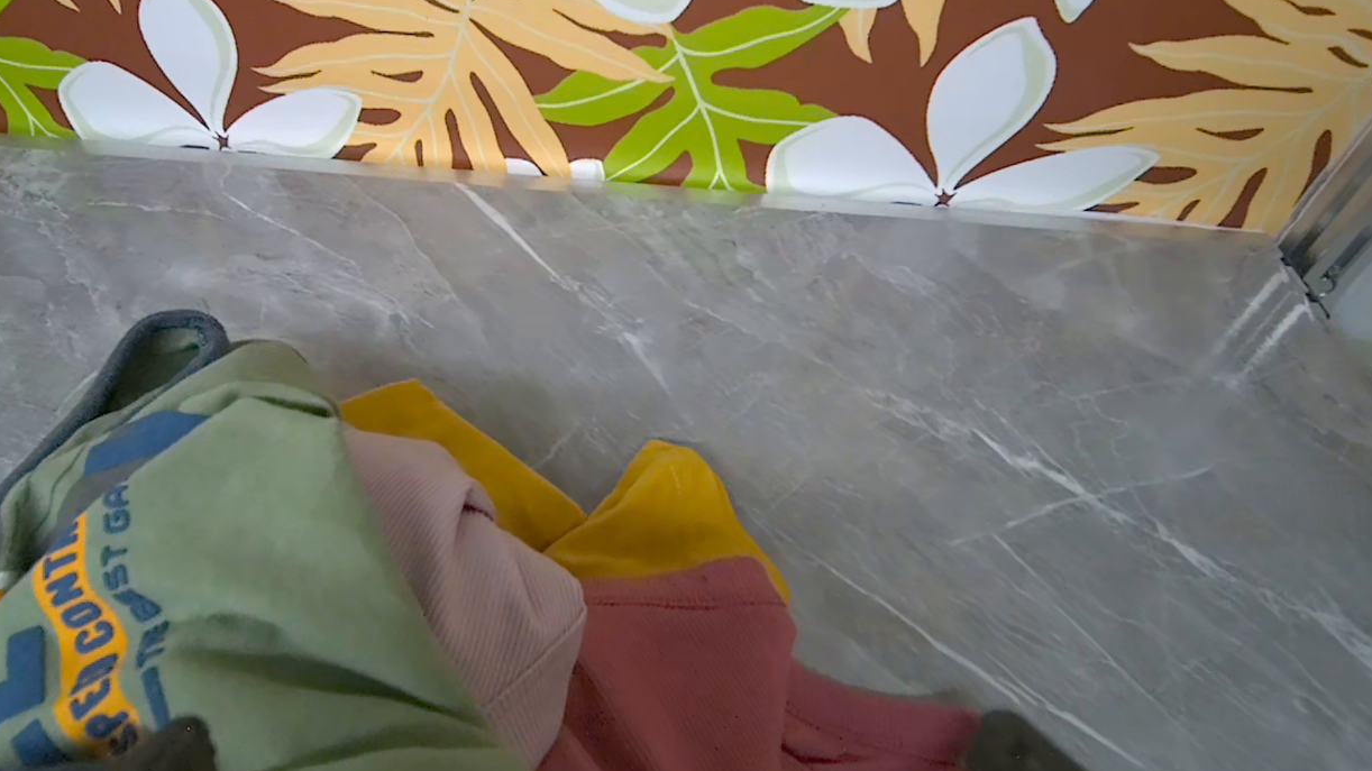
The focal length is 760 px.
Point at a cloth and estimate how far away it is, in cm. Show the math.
Location: (502, 602)
Edge pixels: (401, 438), (564, 702)
Apparent span = √((564 − 401)² + (702 − 438)²) = 310 px
Physical span ≈ 8.1 cm
Distance from the camera = focal length × physical span ÷ apparent span = 760 × 8.1 ÷ 310 = 19.9 cm
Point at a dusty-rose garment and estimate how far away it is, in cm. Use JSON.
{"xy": [712, 746], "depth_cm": 20.8}
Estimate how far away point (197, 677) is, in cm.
13.8
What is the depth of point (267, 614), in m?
0.15
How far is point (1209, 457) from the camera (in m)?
0.35
